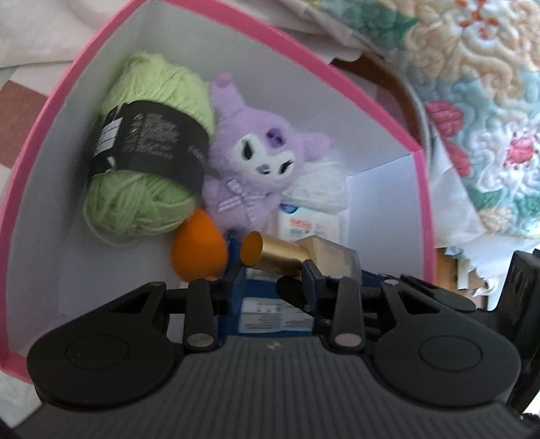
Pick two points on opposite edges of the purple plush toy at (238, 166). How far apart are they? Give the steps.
True span: about 8.1 cm
Opposite edges: (209, 215), (271, 113)
Span in pixels = sqrt((271 - 209)^2 + (215 - 113)^2) = 119 px
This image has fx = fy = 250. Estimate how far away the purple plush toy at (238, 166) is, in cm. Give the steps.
Distance from the camera = focal length * true span / span in pixels = 250 * 8.1 / 119 = 17.0 cm
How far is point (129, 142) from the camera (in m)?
0.101
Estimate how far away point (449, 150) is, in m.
0.217
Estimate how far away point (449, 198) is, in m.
0.255
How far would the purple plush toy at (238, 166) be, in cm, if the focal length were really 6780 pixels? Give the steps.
Distance from the camera = focal length * true span / span in pixels = 6780 * 8.1 / 119 = 461.5 cm
